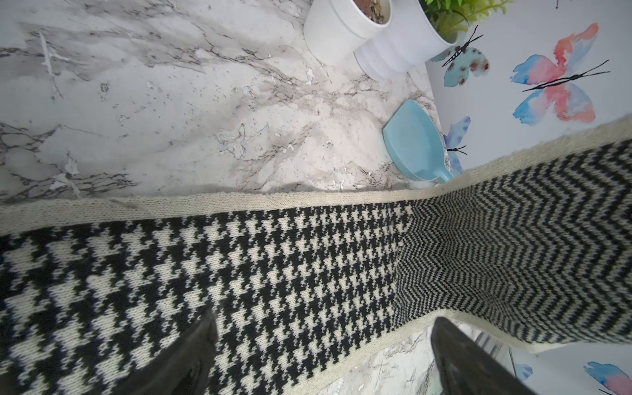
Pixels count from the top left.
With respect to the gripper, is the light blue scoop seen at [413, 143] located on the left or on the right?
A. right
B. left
A
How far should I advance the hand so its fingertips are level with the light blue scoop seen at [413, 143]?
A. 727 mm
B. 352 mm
B
